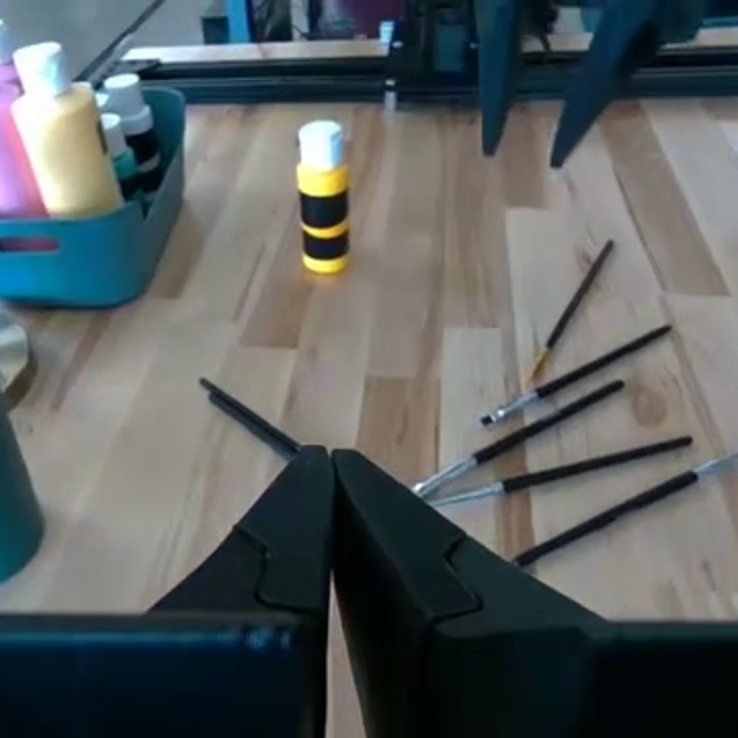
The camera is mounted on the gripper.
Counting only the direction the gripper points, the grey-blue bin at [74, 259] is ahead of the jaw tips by 33 cm.
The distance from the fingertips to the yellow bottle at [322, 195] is 35 cm.
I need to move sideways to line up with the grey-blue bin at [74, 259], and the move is 14 cm left.
